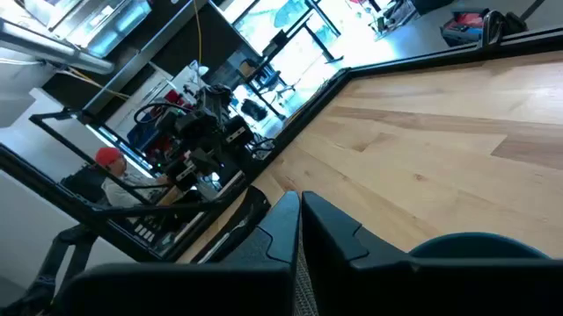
(1) Between the point at 188,55 and the point at 405,198, which is at greater depth?
Solution: point at 188,55
(2) Between the point at 141,15 and the point at 195,159, which is at greater depth?
Solution: point at 141,15
(3) Between the point at 197,175 and the point at 234,34, which is at greater depth?
Solution: point at 234,34
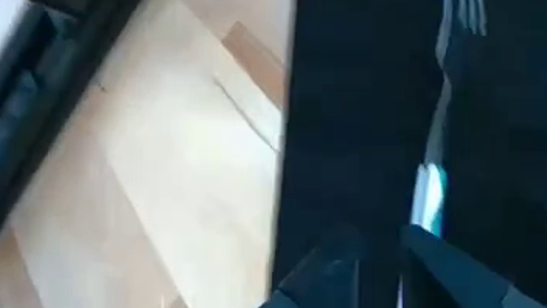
(4) Between the point at 437,131 and the point at 173,210, which is at greater depth?
Solution: point at 173,210
(5) Between the point at 367,89 and the point at 510,22, which is at greater depth?
Solution: point at 367,89
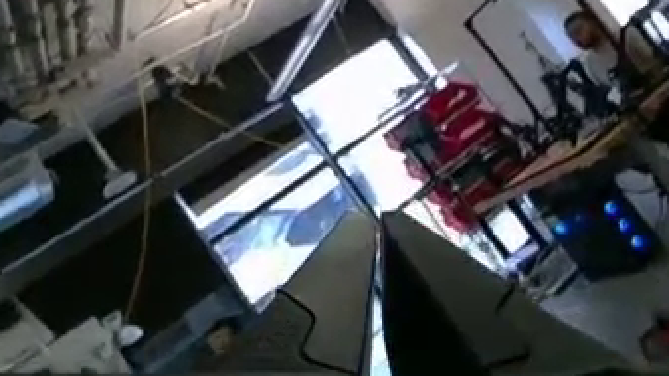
(6) Between the point at 614,333 and the point at 42,246, which is at greater depth?
Solution: point at 42,246
